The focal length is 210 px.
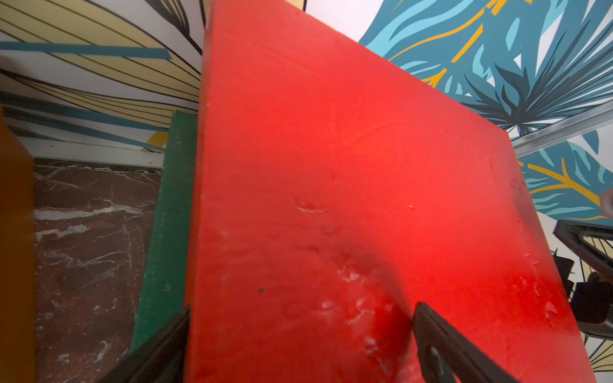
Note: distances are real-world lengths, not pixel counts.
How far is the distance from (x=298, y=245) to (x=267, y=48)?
3.55 inches

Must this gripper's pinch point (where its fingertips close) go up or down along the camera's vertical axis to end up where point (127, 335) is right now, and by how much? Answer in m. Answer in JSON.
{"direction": "down", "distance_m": 0.087}

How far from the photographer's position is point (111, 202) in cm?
24.1

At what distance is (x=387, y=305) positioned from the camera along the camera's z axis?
0.296 ft

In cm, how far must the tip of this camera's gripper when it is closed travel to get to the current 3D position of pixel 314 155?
6.6

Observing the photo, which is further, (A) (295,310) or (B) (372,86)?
(B) (372,86)

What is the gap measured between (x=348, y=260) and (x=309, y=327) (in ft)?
0.092

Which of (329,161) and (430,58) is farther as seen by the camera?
(430,58)

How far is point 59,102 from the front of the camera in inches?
7.95

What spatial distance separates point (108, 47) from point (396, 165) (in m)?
0.232

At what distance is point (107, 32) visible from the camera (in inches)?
6.25

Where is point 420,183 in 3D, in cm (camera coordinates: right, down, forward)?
(7.3, -0.4, 13.7)

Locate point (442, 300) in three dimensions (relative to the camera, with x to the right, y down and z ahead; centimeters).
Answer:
(6.9, 5.2, 10.8)

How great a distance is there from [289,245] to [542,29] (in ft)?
1.156

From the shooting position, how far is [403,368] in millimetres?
86

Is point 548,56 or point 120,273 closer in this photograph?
point 120,273

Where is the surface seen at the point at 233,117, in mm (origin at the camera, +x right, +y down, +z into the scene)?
(-29, -28, 87)

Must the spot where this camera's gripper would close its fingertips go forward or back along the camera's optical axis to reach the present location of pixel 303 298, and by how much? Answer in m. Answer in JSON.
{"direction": "back", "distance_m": 0.020}

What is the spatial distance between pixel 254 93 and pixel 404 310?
11.1 centimetres

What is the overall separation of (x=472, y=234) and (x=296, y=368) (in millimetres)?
145

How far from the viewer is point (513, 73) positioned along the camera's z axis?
0.948 ft

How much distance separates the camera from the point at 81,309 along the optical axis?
0.205 m

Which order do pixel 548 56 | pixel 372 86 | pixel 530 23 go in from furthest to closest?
pixel 548 56
pixel 530 23
pixel 372 86

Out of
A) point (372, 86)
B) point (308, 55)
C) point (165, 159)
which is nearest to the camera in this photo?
point (308, 55)

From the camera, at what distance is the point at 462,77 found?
278 mm

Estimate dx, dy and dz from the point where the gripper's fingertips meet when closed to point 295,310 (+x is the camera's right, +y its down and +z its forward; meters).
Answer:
(-0.004, -0.012, -0.022)

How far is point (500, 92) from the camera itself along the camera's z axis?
1.059 ft
